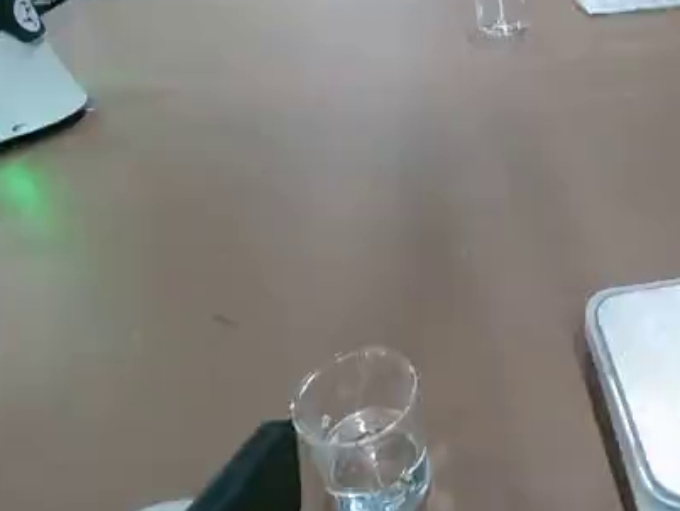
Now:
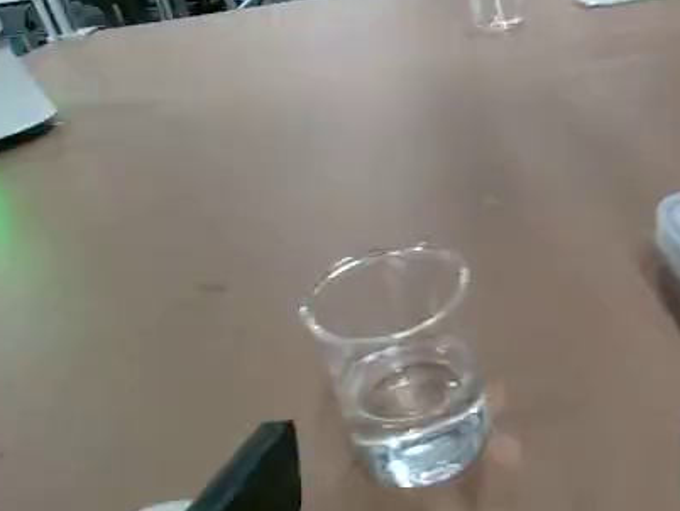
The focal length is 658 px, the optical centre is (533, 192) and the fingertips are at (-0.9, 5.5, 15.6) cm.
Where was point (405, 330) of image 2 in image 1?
[370, 406]
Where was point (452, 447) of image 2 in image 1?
[399, 502]
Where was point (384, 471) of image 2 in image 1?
out of view
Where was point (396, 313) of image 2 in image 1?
[365, 397]
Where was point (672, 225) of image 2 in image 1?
[595, 323]
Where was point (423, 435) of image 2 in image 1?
[377, 495]
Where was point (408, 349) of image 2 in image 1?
[372, 420]
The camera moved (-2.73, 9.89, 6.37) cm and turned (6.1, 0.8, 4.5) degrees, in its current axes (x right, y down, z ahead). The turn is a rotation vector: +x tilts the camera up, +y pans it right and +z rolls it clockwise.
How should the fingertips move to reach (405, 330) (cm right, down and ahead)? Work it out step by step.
Match in image 1: (370, 406)
Lens distortion: small
Corrected for the turn = (370, 406) rotated by (-6.1, -0.8, -4.5) degrees = (374, 501)
Shift in y = 501 - 330 = 171 px
Pixels from centre = 501 - 192 = 309 px
Depth = (focal length · move down - pixels from centre · move ahead) / shift = (658 · 9.89 - 309 · 6.37) / 171 = (6507.62 - 1968.33) / 171 = 4539.29 / 171 = 26.5 cm
Right of the camera = (x - centre x) · depth / focal length = (405 - 533) · 26.5 / 658 = -5.2 cm
Down from the camera = (y - centre y) · depth / focal length = (330 - 192) · 26.5 / 658 = 5.6 cm
Offset = (right, down, depth) - fingertips = (-5.2, 5.6, 26.5) - (-0.9, 5.5, 15.6) = (-4.3, 0.1, 10.9) cm
Between the fingers? no
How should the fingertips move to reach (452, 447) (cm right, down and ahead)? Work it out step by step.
Match in image 1: (399, 502)
Lens distortion: small
Corrected for the turn = (399, 502) rotated by (-6.1, -0.8, -4.5) degrees = (410, 604)
Shift in y = 604 - 447 = 157 px
Pixels from centre = 604 - 192 = 412 px
Depth = (focal length · move down - pixels from centre · move ahead) / shift = (658 · 9.89 - 412 · 6.37) / 157 = (6507.62 - 2624.44) / 157 = 3883.18 / 157 = 24.7 cm
Right of the camera = (x - centre x) · depth / focal length = (452 - 533) · 24.7 / 658 = -3.0 cm
Down from the camera = (y - centre y) · depth / focal length = (447 - 192) · 24.7 / 658 = 9.6 cm
Offset = (right, down, depth) - fingertips = (-3.0, 9.6, 24.7) - (-0.9, 5.5, 15.6) = (-2.1, 4.1, 9.1) cm
Between the fingers? no
